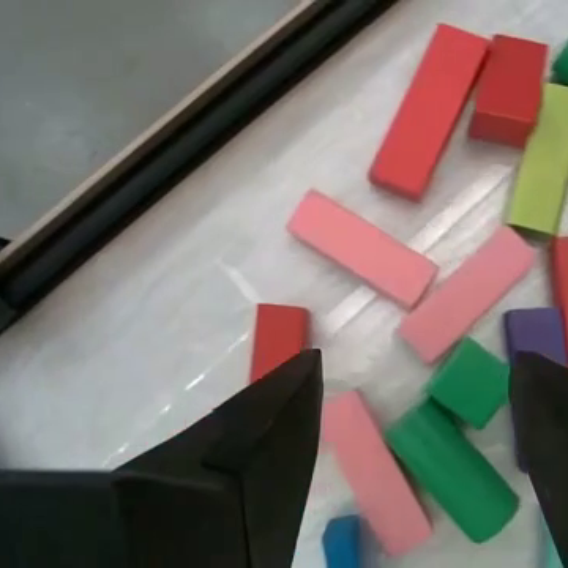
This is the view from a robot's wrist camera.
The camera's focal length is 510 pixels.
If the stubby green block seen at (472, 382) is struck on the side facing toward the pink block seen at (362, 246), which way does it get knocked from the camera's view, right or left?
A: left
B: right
B: right
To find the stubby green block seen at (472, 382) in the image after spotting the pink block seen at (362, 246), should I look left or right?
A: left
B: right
B: right
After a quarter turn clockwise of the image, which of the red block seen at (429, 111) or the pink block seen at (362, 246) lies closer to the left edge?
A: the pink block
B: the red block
A: the pink block
